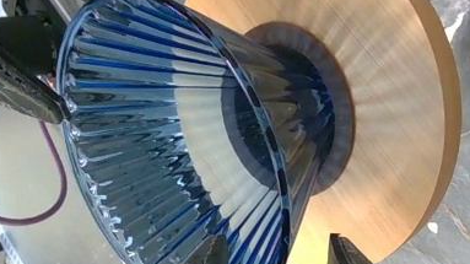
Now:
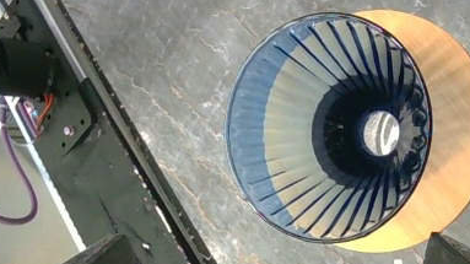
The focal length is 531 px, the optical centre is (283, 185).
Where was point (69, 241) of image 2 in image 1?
hidden
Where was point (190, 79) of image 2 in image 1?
hidden
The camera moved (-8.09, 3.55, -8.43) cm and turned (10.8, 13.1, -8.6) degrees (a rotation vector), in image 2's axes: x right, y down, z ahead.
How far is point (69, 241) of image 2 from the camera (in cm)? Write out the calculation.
Same point in image 1: hidden, so can't triangulate
Depth ~ 60.2 cm
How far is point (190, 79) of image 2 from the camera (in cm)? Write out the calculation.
Same point in image 1: hidden, so can't triangulate
Depth ~ 50.3 cm
